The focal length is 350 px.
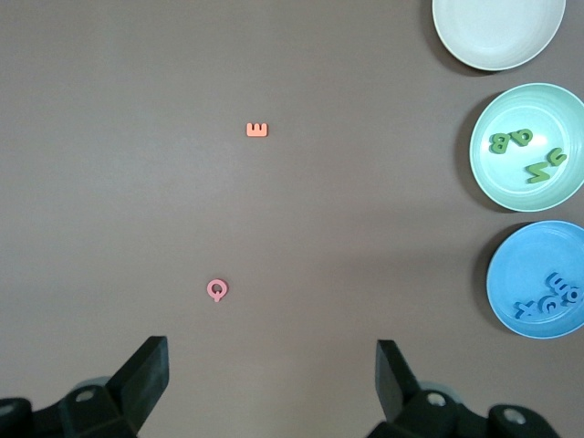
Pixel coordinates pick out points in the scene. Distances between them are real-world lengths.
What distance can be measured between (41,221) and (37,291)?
122 mm

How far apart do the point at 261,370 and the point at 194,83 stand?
49.2cm

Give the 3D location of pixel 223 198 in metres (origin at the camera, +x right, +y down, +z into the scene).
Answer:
(-0.118, -0.040, 0.581)

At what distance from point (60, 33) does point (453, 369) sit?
85.4cm

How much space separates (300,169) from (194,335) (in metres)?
0.336

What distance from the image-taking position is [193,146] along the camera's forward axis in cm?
57.2

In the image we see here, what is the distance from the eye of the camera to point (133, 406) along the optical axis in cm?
12.0

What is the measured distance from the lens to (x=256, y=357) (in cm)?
61.2

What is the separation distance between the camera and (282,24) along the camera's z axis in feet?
1.805

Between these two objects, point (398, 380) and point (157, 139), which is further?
point (157, 139)

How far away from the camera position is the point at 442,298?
0.600m

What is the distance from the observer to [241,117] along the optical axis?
566 millimetres

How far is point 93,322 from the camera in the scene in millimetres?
606

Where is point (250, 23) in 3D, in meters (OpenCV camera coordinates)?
(-0.070, -0.313, 0.550)

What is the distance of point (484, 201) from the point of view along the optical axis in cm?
58.1

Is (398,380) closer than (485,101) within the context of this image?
Yes
